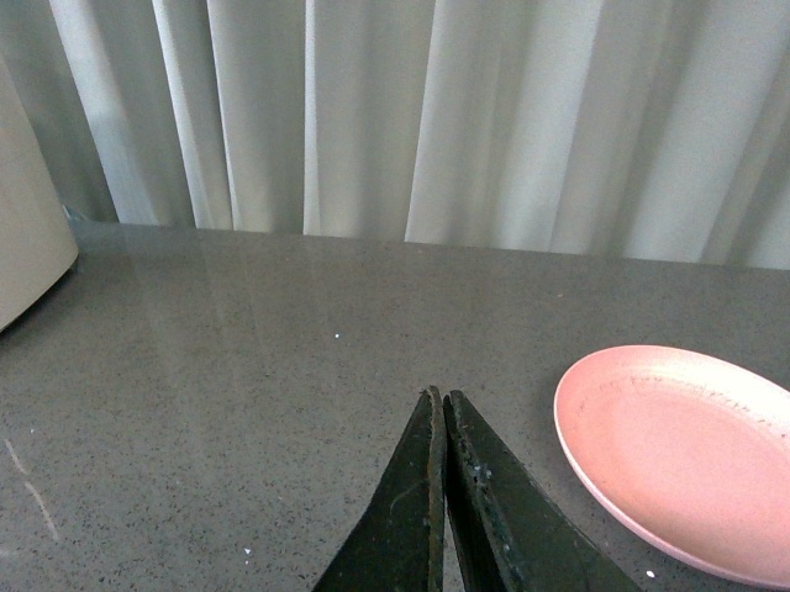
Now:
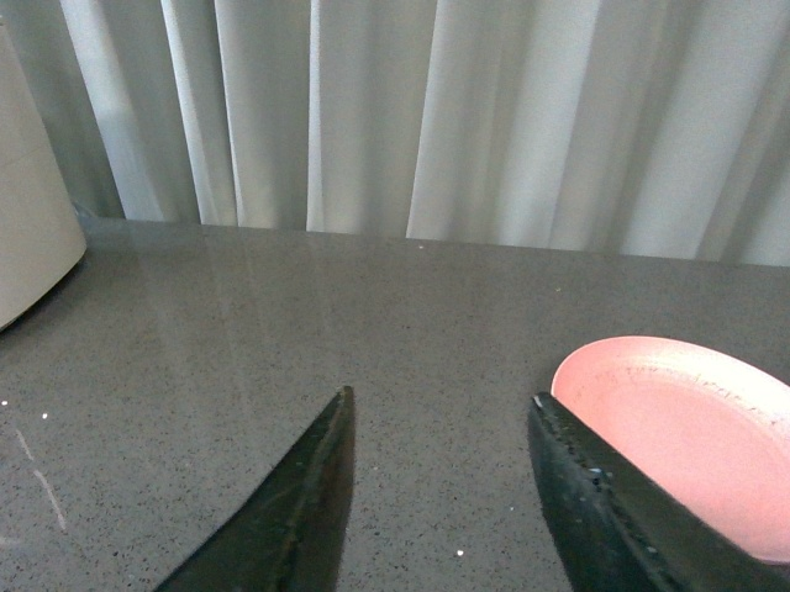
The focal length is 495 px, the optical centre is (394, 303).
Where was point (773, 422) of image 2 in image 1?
[783, 435]
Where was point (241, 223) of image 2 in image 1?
[236, 227]
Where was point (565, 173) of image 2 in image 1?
[567, 175]
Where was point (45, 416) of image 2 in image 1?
[32, 431]
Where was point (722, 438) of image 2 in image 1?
[730, 452]
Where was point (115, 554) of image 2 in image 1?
[101, 580]
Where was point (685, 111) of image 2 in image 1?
[690, 112]
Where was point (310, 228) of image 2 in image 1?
[307, 232]
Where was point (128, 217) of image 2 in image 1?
[122, 221]
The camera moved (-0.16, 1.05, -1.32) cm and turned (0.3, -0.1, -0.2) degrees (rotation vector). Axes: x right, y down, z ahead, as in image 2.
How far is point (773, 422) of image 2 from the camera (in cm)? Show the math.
Match in image 1: (783, 435)
Lens distortion: small
Corrected for the turn = (783, 435) rotated by (-0.3, 0.1, 0.2) degrees = (784, 439)
Shift in y = 439 - 422 = 17 px
Pixels from centre = 439 - 303 = 136 px
Depth = (focal length * move down - pixels from centre * move ahead) / shift = (495 * 1.05 - 136 * (-1.32)) / 17 = (519.75 - (-179.52)) / 17 = 699.27 / 17 = 41.1 cm
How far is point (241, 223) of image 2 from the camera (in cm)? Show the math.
Match in image 1: (236, 227)
Lens distortion: small
Corrected for the turn = (236, 227) rotated by (-0.3, 0.1, 0.2) degrees = (237, 229)
Shift in y = 229 - 223 = 6 px, too small to triangulate
Estimated depth ≈ 77.8 cm
